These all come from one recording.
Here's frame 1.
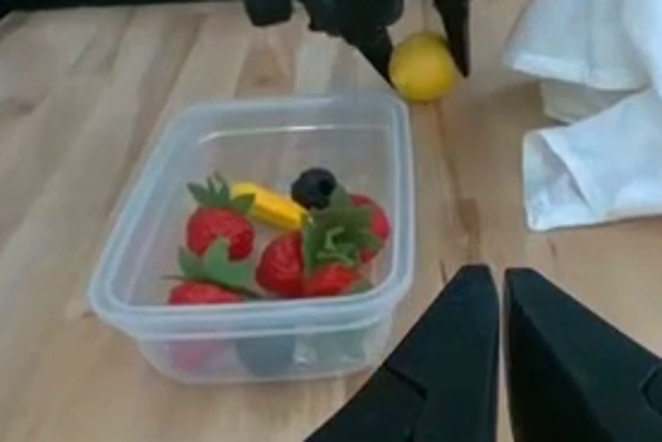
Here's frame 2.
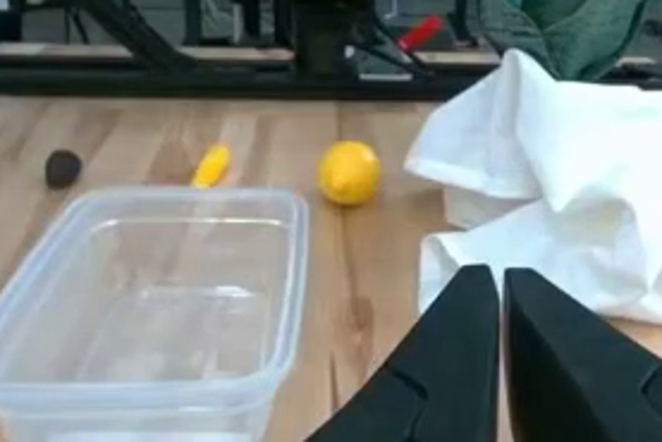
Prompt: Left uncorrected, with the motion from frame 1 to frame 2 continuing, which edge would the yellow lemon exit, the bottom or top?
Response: bottom

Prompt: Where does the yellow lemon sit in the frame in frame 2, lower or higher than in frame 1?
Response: lower

